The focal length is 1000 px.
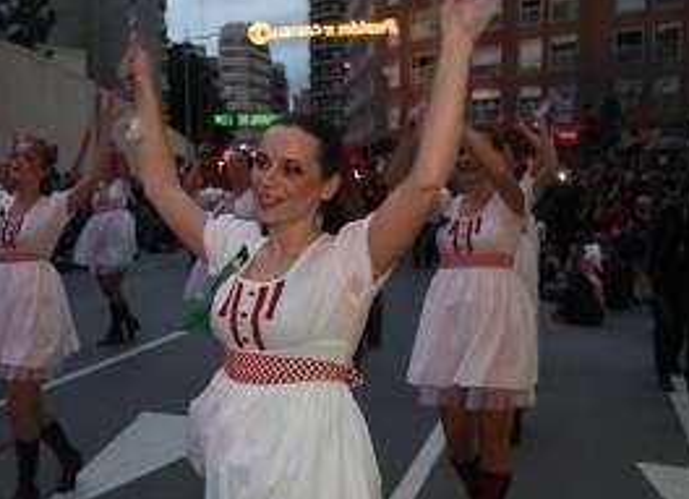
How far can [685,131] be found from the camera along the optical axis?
56.8 m

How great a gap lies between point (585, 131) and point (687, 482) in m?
46.6

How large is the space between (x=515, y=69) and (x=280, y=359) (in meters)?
64.8

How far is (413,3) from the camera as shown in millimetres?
71171

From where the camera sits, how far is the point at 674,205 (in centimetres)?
1000

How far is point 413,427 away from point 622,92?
180 ft

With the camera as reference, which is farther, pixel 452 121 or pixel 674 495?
pixel 674 495

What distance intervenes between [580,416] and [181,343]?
5.01 metres

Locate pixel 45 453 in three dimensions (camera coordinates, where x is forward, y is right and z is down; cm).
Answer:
(712, -221, 150)

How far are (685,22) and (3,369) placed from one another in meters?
58.1

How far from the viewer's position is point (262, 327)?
260 cm

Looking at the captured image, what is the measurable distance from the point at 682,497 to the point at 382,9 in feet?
234

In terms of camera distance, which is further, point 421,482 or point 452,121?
point 421,482

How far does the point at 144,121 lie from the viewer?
3.29 metres

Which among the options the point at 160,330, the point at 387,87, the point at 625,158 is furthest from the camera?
the point at 387,87

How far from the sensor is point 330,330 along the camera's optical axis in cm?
260

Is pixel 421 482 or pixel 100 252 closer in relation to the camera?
pixel 421 482

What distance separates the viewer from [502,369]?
514cm

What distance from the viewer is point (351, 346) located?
266 centimetres

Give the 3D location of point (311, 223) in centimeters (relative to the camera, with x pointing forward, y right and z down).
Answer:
(281, -9, -7)

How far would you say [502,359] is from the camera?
16.9 ft

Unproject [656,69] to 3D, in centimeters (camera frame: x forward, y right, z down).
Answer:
(5900, 1715, -986)

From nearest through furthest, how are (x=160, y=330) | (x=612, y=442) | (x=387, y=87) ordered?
(x=612, y=442)
(x=160, y=330)
(x=387, y=87)
